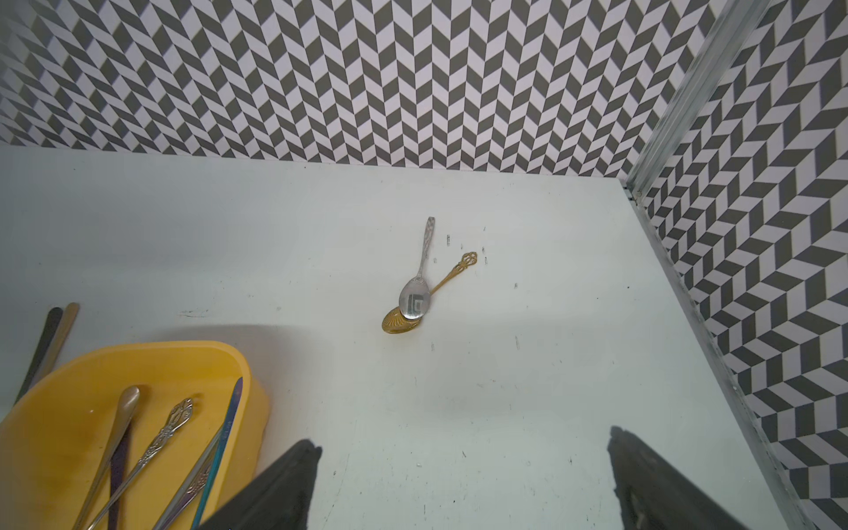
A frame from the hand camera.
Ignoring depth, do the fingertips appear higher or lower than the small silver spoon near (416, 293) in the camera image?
lower
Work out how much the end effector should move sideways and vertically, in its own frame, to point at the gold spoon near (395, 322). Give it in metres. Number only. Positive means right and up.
-0.058, -0.109
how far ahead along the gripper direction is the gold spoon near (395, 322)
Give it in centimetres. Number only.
22.2
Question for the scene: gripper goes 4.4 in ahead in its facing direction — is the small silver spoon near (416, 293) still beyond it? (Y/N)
Y
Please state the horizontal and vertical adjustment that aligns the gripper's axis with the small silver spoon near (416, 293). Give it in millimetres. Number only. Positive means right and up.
-37, -95
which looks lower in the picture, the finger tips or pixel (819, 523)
pixel (819, 523)
